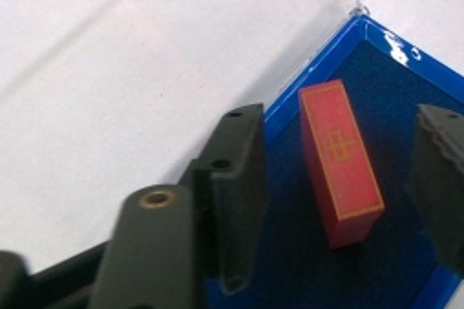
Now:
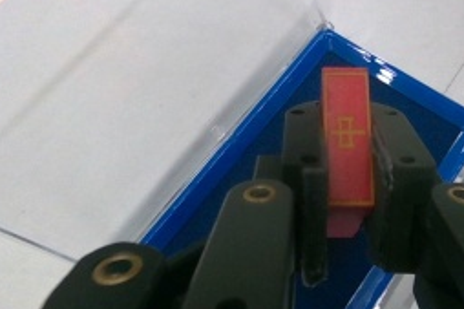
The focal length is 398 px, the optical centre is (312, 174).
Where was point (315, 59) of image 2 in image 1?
[347, 49]
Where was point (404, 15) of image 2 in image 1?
[448, 5]
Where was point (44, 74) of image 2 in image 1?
[30, 52]
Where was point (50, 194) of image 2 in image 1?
[27, 194]
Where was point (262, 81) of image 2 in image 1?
[282, 72]
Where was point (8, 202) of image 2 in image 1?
out of view
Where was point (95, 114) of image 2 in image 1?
[86, 101]
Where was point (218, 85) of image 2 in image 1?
[230, 74]
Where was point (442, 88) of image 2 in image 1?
out of view
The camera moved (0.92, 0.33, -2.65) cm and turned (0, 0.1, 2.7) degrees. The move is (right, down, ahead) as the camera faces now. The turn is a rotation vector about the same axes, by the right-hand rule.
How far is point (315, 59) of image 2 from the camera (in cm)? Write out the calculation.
In image 1: (347, 49)
Lens distortion: small
Corrected for the turn = (347, 49) rotated by (0, -0.1, -2.7) degrees = (340, 48)
Shift in x = 340 - 315 = 25 px
Pixels from centre = 340 - 312 = 28 px
Depth = (focal length * move right - pixels from centre * move ahead) / shift = (398 * 0.92 - 28 * (-2.65)) / 25 = (366.16 - (-74.2)) / 25 = 440.36 / 25 = 17.6 cm
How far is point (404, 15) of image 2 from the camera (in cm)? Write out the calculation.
In image 1: (448, 5)
Lens distortion: small
Corrected for the turn = (448, 5) rotated by (0, -0.1, -2.7) degrees = (439, -1)
Shift in x = 439 - 404 = 35 px
Pixels from centre = 439 - 312 = 127 px
Depth = (focal length * move right - pixels from centre * move ahead) / shift = (398 * 0.92 - 127 * (-2.65)) / 35 = (366.16 - (-336.55)) / 35 = 702.71 / 35 = 20.1 cm
